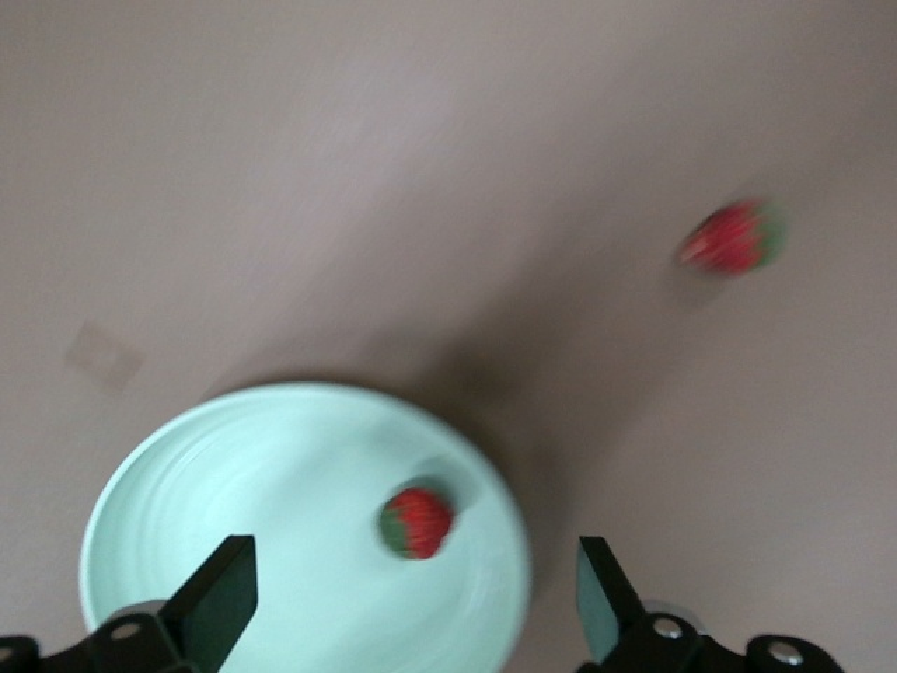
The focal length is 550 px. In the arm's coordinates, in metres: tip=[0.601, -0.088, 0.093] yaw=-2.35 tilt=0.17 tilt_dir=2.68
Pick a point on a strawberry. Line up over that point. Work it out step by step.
Strawberry: pixel (415, 519)
Spot straight below the gripper: (419, 436)
Error right in the image ≈ -0.003 m
Error up in the image ≈ -0.028 m
Image right, in the arm's axes = (cos(yaw), sin(yaw)) = (cos(-2.35), sin(-2.35)) = (-0.703, -0.711)
Image up, in the arm's axes = (-sin(yaw), cos(yaw)) = (0.711, -0.703)
Move = error right * image right + error up * image up = -0.003 * (-0.703, -0.711) + (-0.028) * (0.711, -0.703) = (-0.018, 0.022) m
Goal = tip + move = (0.601, -0.088) + (-0.018, 0.022) = (0.583, -0.066) m
Length of the move = sqrt((-0.018)^2 + 0.022^2) = 0.028 m
Lined up before the move (within 0.02 m)? 0.028 >= 0.02, so no
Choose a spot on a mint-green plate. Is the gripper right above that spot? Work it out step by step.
Mint-green plate: pixel (295, 466)
Spot straight below the gripper: (419, 436)
Error right in the image ≈ -0.060 m
Error up in the image ≈ -0.018 m
Image right, in the arm's axes = (cos(yaw), sin(yaw)) = (cos(-2.35), sin(-2.35)) = (-0.703, -0.711)
Image up, in the arm's axes = (-sin(yaw), cos(yaw)) = (0.711, -0.703)
Move = error right * image right + error up * image up = -0.060 * (-0.703, -0.711) + (-0.018) * (0.711, -0.703) = (0.029, 0.055) m
Goal = tip + move = (0.601, -0.088) + (0.029, 0.055) = (0.630, -0.033) m
Length of the move = sqrt(0.029^2 + 0.055^2) = 0.062 m
Lined up (within 0.02 m)? 0.062 >= 0.02, so no
